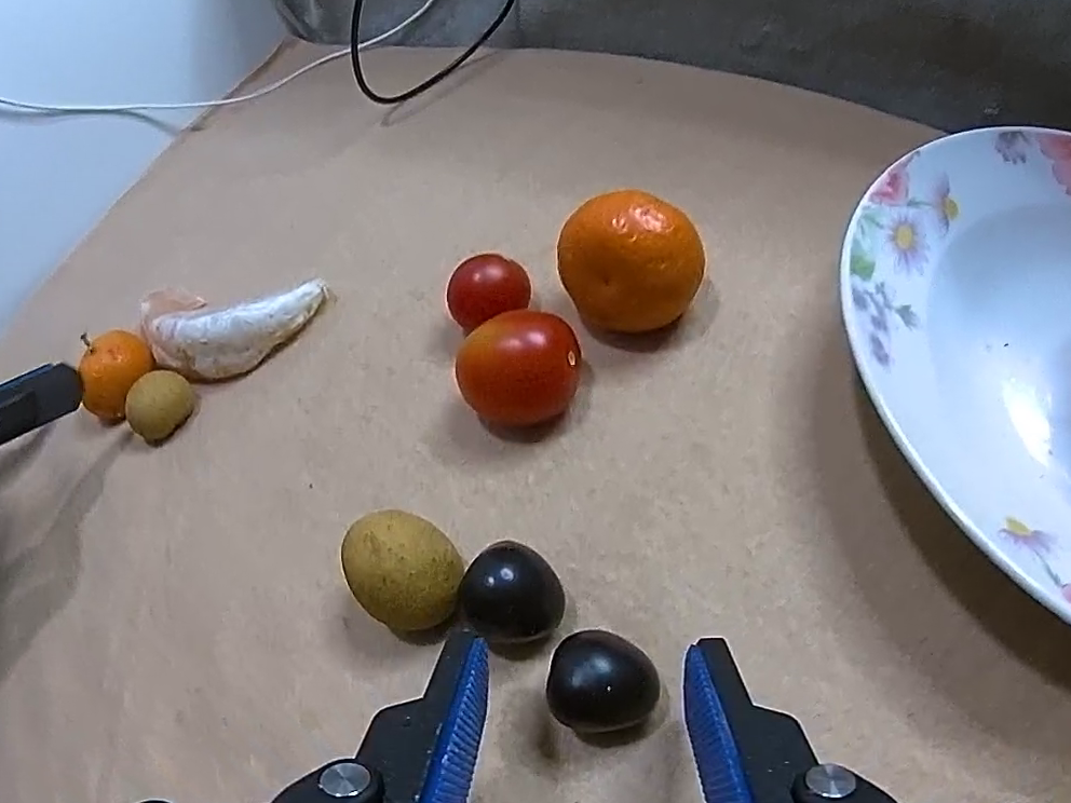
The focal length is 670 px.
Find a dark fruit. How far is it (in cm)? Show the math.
Position in the image: (601, 683)
Edges: (546, 690), (655, 670)
Size in the image = √((655 - 546)² + (690 - 670)²) = 111 px
Real size ≈ 2.2 cm
Distance from the camera = focal length · real size / size in the image = 670 · 2.2 / 111 = 13.3 cm
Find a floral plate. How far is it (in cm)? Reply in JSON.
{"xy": [1027, 201], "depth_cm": 16.3}
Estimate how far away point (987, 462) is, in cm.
13.4
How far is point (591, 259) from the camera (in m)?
0.171
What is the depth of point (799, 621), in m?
0.140
